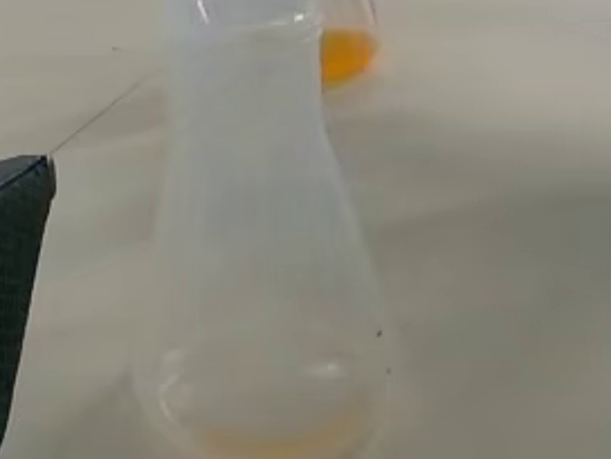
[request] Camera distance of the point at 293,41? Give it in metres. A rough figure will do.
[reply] Around 0.21 m.
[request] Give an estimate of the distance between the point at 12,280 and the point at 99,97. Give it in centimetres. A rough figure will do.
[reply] 49 cm or so.
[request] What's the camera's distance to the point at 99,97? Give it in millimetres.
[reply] The depth is 559 mm.
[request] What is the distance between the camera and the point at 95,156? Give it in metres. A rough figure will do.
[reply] 0.47 m, roughly.
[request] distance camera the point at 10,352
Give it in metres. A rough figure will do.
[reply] About 0.09 m.
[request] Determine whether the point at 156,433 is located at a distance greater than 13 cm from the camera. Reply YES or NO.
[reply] YES
